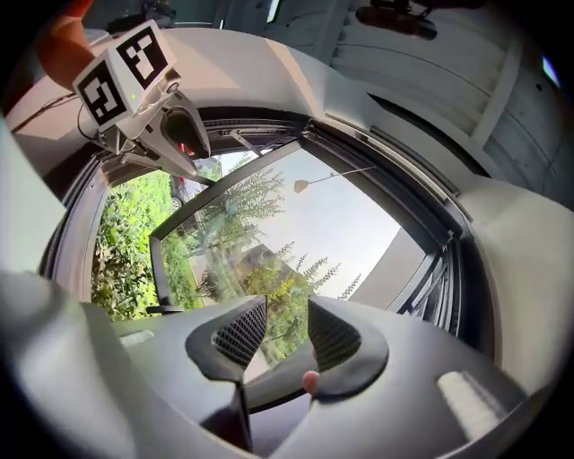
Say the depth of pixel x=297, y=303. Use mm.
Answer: Roughly 321 millimetres.
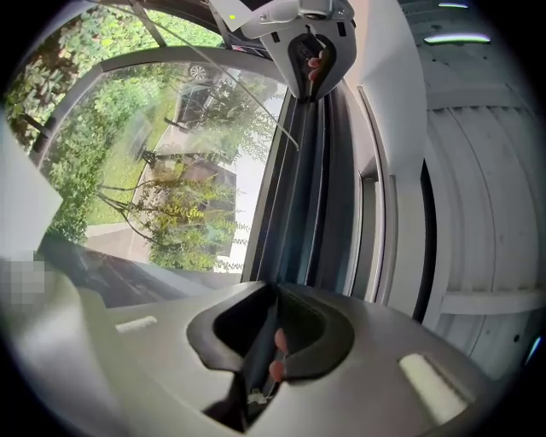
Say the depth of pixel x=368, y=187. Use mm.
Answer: Roughly 656 millimetres.
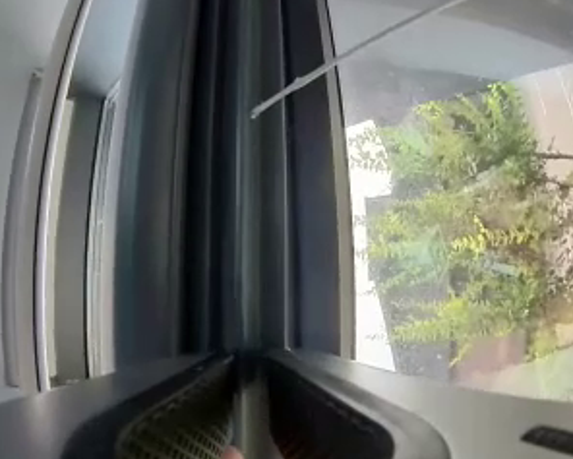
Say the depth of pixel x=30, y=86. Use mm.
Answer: Roughly 530 millimetres.
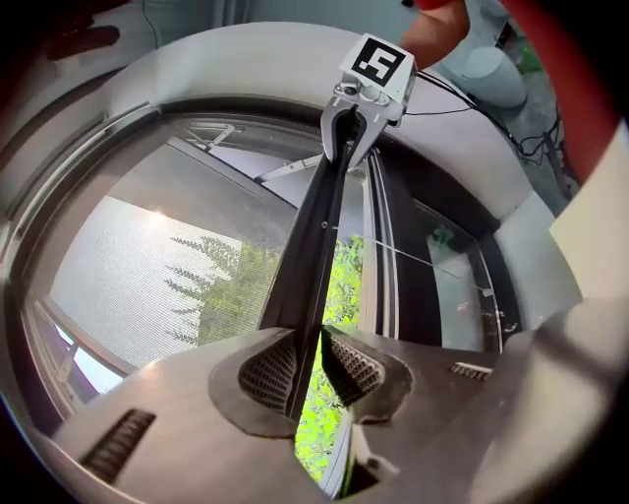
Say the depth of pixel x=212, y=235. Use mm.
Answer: Roughly 393 millimetres.
